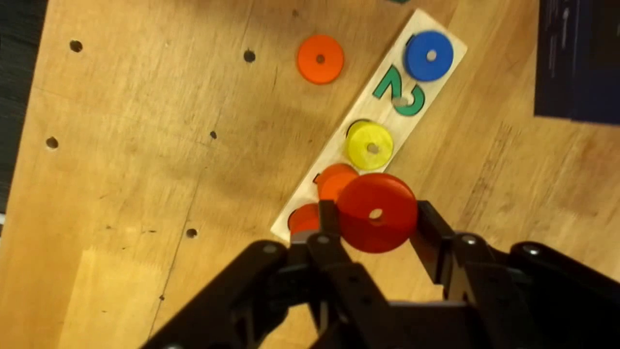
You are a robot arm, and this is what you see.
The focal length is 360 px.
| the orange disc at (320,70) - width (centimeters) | 3.7 |
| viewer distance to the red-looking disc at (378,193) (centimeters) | 15.6 |
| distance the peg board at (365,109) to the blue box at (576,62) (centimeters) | 15.5 |
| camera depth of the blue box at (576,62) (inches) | 10.2 |
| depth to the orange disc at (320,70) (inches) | 11.1 |
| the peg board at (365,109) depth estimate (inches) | 11.5 |
